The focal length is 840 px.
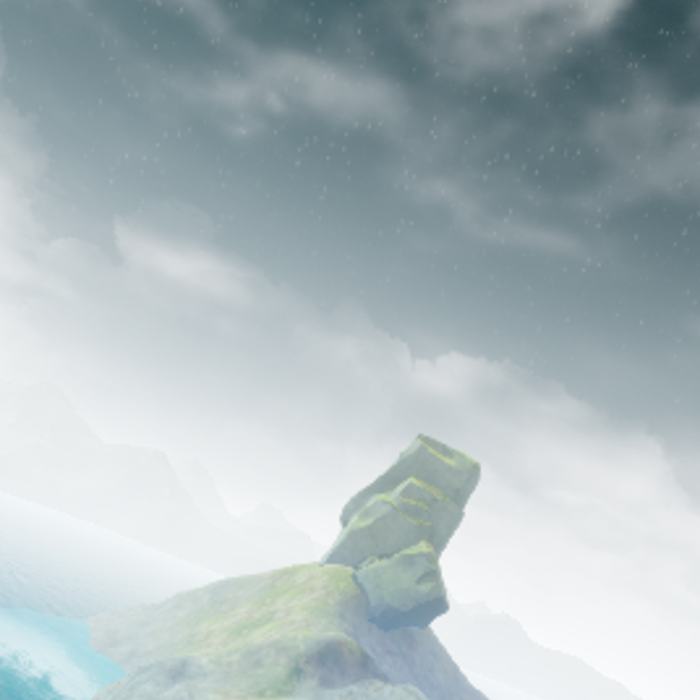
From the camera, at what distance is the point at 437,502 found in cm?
7482

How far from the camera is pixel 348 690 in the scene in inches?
1936

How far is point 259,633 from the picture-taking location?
6070cm

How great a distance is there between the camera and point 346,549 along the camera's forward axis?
72186 millimetres

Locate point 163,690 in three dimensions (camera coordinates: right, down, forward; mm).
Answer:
(-10424, 18313, 45677)

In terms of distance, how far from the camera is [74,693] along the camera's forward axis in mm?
58376

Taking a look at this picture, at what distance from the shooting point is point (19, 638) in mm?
68008

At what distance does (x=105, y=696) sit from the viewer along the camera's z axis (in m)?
46.9

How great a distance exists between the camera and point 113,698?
46.3 meters

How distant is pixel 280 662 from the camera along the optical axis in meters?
49.6
